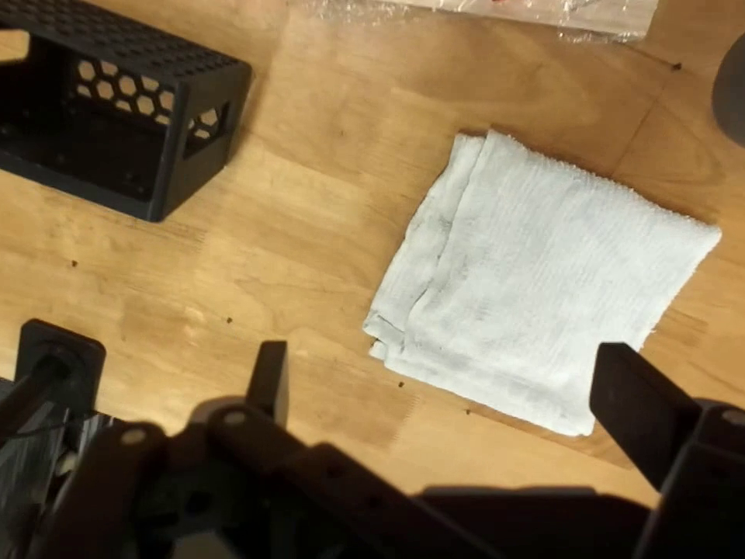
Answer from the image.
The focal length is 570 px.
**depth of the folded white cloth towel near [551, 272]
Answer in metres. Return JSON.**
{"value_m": 0.436}

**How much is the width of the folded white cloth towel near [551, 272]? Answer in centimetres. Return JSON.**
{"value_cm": 20.4}

